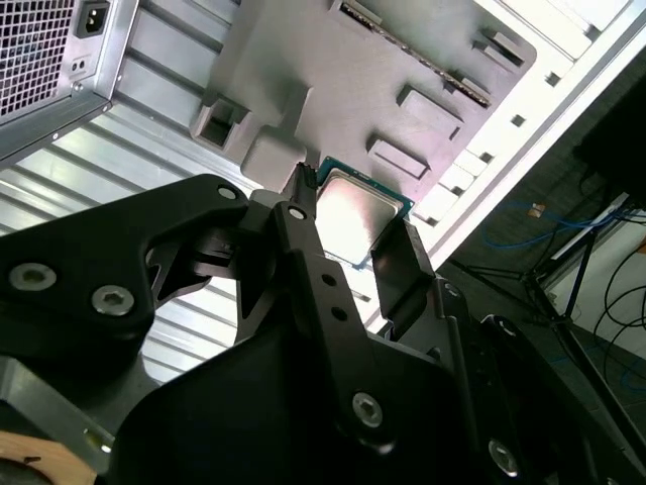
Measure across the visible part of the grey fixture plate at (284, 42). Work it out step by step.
Physical size ≈ 22.7 cm
Edges: (222, 53), (492, 111)
Size in pixels = √((492 − 222)² + (111 − 53)²) = 276 px
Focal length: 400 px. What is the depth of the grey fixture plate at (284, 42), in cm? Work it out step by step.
Depth = focal length × physical size / size in pixels = 400 × 22.7 / 276 = 32.9 cm
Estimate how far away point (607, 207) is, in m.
1.056
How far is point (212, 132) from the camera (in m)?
0.325
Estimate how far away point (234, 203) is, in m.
0.107
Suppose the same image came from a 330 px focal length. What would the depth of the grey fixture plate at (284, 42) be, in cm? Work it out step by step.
Depth = focal length × physical size / size in pixels = 330 × 22.7 / 276 = 27.1 cm
